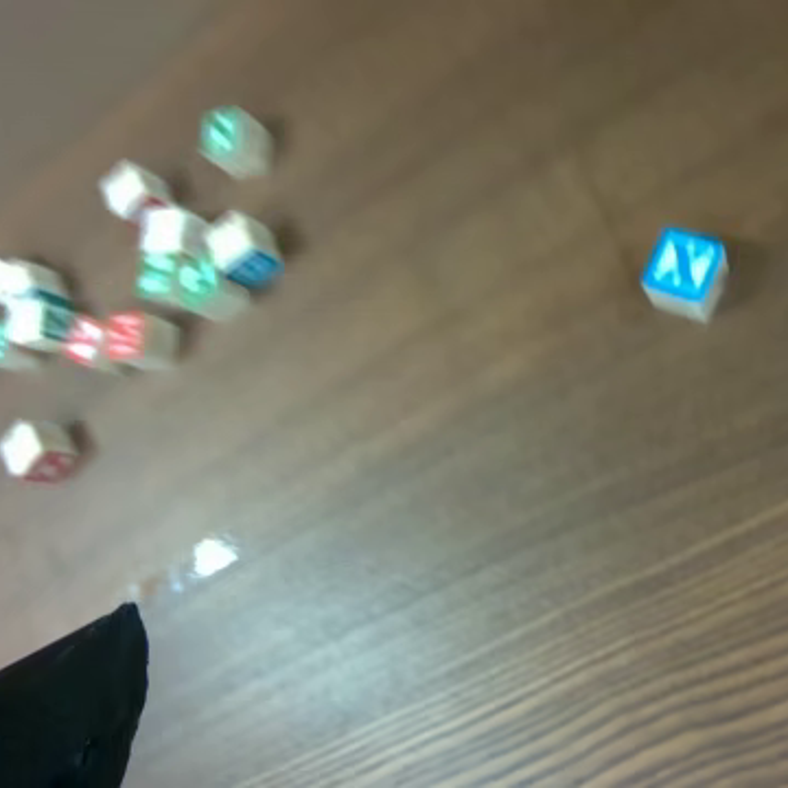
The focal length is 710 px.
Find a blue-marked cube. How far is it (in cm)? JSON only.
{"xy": [686, 272], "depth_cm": 32.6}
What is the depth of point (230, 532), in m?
0.436
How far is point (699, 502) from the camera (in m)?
0.332
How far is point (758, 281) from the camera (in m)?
0.341
